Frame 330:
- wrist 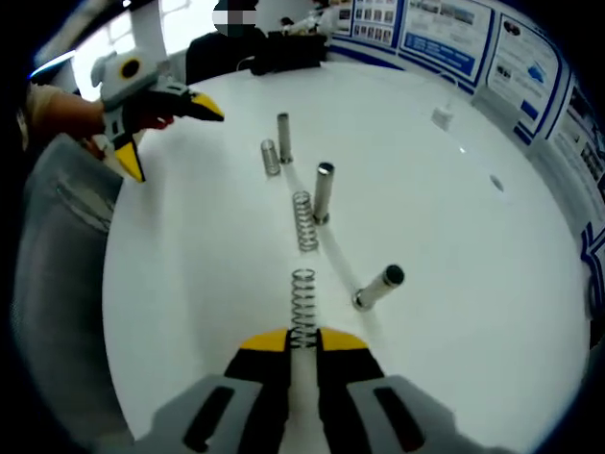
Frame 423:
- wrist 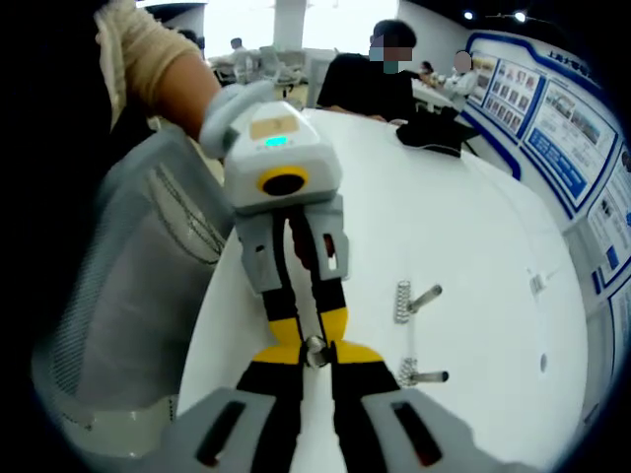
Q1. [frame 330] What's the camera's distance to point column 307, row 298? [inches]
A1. 5

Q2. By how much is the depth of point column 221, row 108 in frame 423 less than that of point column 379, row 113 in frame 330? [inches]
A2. 8

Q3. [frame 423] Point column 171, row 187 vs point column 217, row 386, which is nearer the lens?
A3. point column 217, row 386

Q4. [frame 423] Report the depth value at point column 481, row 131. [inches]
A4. 82

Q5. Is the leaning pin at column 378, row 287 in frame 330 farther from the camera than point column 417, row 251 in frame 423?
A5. nope

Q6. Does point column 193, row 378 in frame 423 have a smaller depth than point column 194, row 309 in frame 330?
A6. nope

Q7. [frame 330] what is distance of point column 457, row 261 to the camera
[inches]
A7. 6

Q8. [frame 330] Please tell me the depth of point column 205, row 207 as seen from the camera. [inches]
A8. 7

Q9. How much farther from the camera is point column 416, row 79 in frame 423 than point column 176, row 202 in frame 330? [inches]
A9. 70

